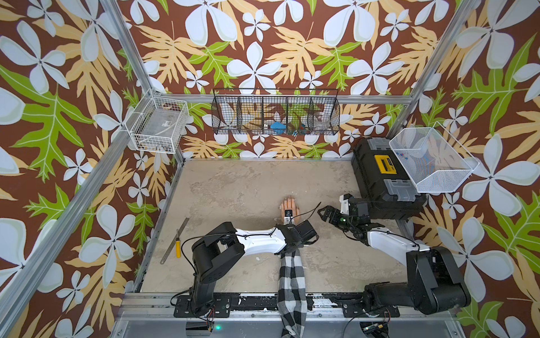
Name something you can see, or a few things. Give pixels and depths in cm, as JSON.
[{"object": "black wire basket with compartments", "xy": [255, 111], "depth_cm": 100.1}, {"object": "white wire basket", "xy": [157, 124], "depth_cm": 86.9}, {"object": "black yellow tool case", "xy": [387, 191], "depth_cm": 86.9}, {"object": "aluminium frame rail back", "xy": [198, 98], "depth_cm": 93.7}, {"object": "white mesh basket", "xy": [432, 160], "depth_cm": 84.5}]
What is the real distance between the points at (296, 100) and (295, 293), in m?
0.797
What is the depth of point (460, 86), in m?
0.724
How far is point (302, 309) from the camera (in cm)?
72.0
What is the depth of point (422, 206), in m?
0.894
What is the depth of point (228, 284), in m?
0.810
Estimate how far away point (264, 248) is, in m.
0.566
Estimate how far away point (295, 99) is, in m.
0.937
